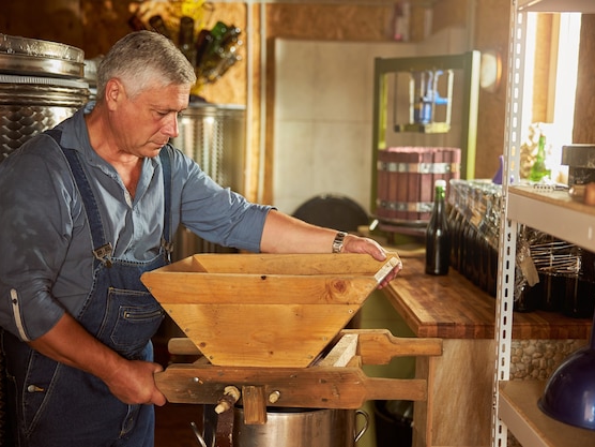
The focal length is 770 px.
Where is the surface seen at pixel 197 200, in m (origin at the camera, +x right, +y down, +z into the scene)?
(-0.31, -0.07, 2.42)

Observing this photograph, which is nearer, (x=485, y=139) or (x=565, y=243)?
(x=565, y=243)

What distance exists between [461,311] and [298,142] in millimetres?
4126

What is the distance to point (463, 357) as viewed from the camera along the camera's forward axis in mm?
2337

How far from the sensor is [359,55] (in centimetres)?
633

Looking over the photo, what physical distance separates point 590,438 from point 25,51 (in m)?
1.81

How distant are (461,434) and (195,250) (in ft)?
10.9

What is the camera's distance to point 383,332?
2.04 m

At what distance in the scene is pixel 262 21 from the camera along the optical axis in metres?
6.35

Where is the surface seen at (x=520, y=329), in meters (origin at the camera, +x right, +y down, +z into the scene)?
(0.63, 0.30, 2.17)

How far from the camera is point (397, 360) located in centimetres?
362

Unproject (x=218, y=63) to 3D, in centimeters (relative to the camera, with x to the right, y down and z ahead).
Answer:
(-59, -119, 575)

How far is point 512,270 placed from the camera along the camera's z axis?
1858 millimetres

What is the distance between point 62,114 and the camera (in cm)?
247

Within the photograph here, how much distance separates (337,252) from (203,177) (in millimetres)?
503

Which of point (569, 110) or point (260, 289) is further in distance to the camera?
point (569, 110)

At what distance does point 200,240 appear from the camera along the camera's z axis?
5423 mm

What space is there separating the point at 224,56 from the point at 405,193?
2516 millimetres

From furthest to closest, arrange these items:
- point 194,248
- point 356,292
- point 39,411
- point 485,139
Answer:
1. point 194,248
2. point 485,139
3. point 39,411
4. point 356,292

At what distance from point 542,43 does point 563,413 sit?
2.57 m

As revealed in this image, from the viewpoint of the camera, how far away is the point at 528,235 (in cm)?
225

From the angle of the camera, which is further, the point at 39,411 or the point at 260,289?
the point at 39,411

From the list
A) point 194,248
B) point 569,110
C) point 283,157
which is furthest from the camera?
point 283,157
